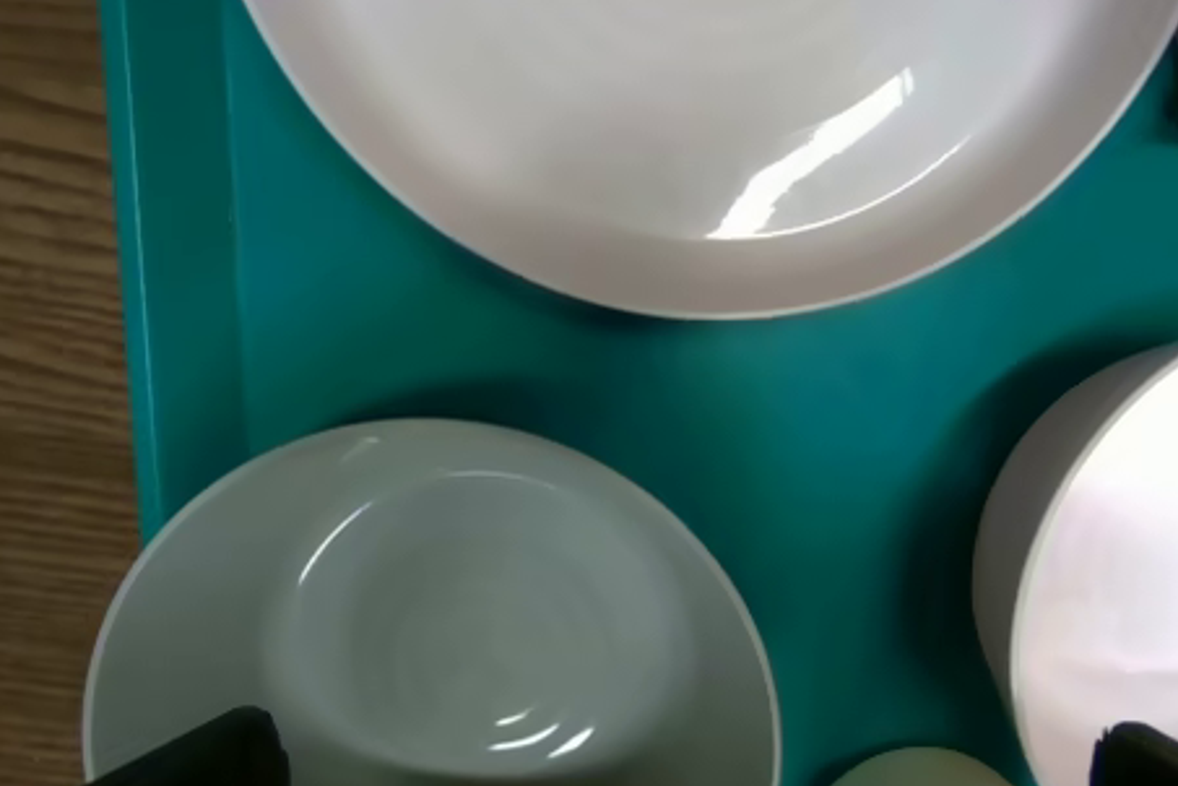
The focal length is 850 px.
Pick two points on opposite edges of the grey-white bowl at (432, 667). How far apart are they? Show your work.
Actual size ≈ 11.3 cm
Edges: (92, 671), (768, 671)
Size in pixels = 768 − 92 = 676 px
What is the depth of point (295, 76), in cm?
14.9
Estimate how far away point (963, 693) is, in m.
0.200
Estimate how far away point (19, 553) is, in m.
0.185
